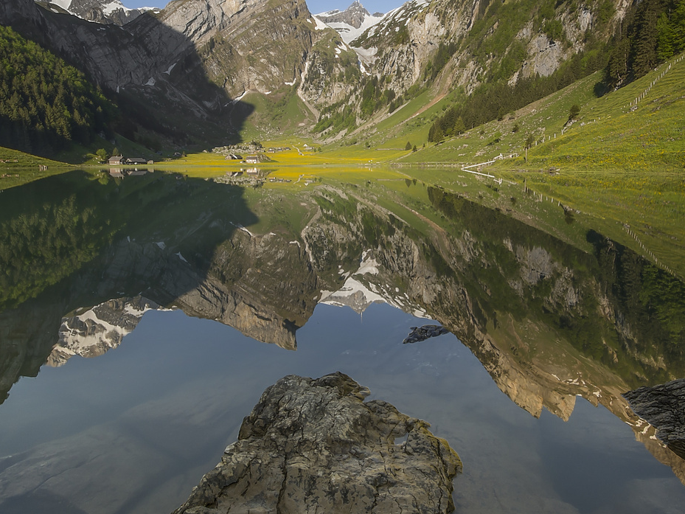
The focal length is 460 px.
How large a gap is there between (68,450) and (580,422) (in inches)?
366

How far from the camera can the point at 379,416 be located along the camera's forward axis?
9.08 m

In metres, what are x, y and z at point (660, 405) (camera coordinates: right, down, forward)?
(6.36, 2.90, 9.02)

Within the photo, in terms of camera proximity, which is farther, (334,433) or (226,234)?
(226,234)

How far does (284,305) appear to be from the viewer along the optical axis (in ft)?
56.0

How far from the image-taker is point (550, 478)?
24.6ft

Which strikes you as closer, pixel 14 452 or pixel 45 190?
pixel 14 452

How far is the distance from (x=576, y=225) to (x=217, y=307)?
20.7 meters

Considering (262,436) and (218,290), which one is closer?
(262,436)

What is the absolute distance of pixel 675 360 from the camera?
34.9 feet

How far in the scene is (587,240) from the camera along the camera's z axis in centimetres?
2215

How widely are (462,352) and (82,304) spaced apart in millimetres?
12019

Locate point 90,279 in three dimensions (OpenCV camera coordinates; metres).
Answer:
(-9.67, 0.73, 19.02)

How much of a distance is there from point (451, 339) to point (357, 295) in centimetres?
512

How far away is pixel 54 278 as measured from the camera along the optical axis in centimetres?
1878

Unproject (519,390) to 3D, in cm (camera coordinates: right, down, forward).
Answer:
(408, 296, 1053)

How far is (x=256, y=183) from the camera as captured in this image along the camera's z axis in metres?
76.9

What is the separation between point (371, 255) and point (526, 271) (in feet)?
25.9

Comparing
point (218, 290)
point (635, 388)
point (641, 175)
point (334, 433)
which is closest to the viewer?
point (334, 433)

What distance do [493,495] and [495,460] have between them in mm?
921

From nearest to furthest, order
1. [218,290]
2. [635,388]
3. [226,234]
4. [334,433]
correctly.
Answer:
1. [334,433]
2. [635,388]
3. [218,290]
4. [226,234]

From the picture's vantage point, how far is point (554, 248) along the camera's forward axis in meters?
21.0

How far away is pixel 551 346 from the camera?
475 inches
